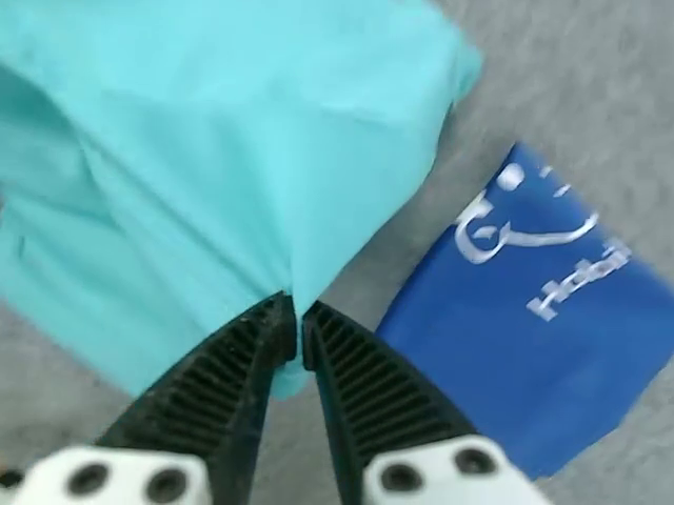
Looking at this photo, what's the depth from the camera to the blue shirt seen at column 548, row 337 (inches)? Maybe 11.0 inches.
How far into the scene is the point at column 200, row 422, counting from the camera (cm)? The depth is 8.8 centimetres.
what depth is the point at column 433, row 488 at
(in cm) That's 7.2 centimetres.
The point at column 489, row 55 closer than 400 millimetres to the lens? yep
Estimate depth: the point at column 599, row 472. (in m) Its depth is about 0.372 metres.
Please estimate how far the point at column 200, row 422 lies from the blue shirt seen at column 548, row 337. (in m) I'd say 0.244 metres.
